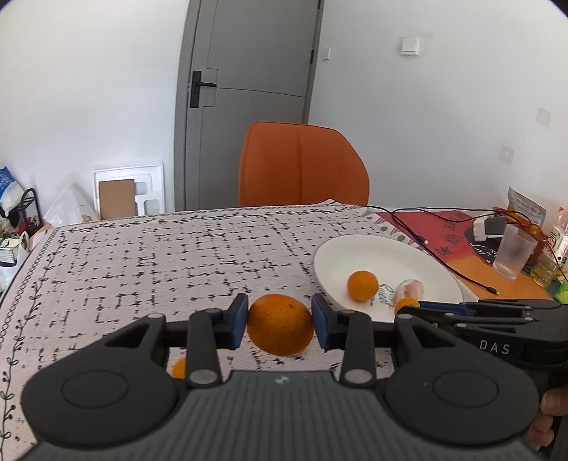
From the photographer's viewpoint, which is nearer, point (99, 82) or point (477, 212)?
point (477, 212)

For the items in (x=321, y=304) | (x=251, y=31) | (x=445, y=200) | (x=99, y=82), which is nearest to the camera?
(x=321, y=304)

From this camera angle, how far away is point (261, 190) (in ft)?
2.344

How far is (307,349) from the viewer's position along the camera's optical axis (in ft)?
0.790

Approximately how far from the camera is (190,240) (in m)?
0.385

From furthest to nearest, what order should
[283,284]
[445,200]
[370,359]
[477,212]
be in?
1. [445,200]
2. [477,212]
3. [283,284]
4. [370,359]

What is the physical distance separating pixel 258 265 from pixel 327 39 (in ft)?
5.550

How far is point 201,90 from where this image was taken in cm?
134.8

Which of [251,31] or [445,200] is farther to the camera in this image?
[251,31]

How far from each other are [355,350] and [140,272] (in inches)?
12.15

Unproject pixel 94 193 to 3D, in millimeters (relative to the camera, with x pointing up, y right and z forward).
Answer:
(269, -1151, 1315)

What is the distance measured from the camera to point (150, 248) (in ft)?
1.156

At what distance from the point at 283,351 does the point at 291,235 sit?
0.308 m

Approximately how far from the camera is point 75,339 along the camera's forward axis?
7.38 inches

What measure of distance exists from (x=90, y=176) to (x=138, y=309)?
154.3cm

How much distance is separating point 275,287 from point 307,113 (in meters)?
1.657

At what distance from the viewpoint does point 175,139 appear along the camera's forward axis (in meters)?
1.430

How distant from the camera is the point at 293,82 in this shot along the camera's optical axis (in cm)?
154.2

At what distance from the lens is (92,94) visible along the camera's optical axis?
1.075 metres

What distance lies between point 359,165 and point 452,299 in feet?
2.198

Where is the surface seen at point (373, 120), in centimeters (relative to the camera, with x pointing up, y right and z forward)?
(57.8, 45.2, 116.4)

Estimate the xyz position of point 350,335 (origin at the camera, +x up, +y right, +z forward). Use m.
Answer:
(-0.033, 0.023, 0.083)

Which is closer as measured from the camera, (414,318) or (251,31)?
(414,318)
